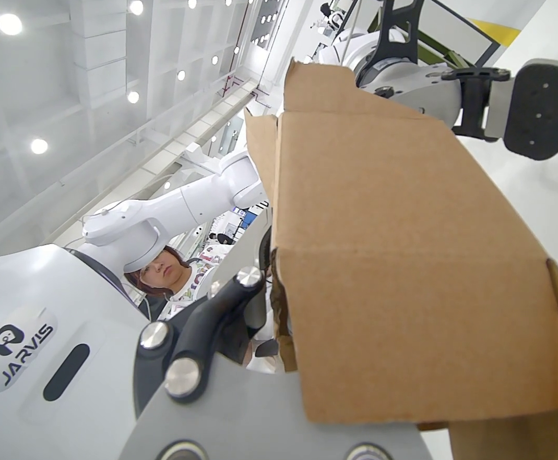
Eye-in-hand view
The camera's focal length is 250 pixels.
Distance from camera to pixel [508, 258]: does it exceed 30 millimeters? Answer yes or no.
Yes

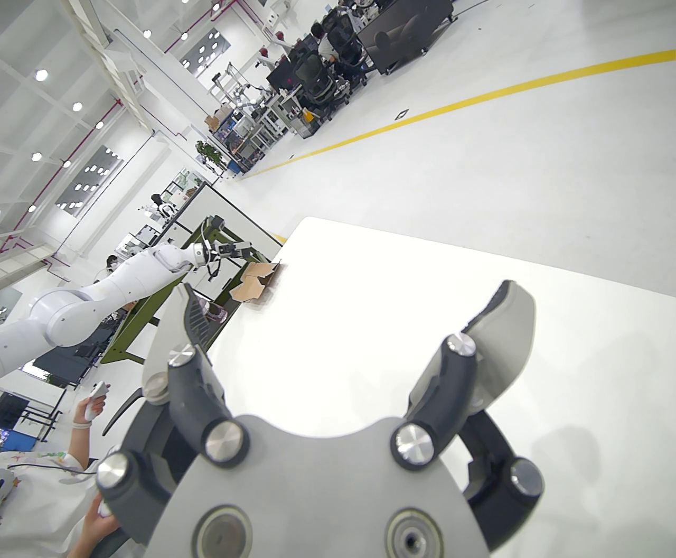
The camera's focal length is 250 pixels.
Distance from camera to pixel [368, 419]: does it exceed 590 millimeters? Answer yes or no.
No

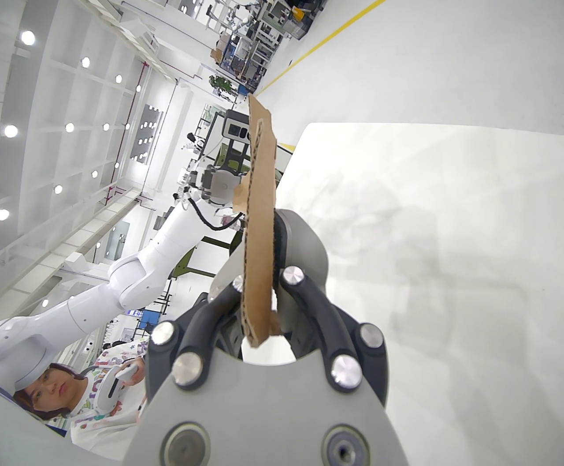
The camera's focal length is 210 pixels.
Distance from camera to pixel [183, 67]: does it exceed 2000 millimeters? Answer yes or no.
Yes

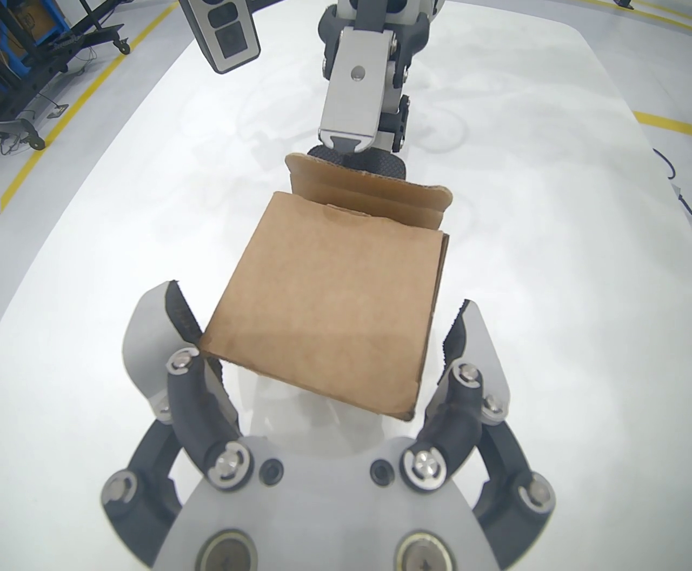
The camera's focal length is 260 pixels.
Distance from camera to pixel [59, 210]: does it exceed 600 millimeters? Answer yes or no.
Yes

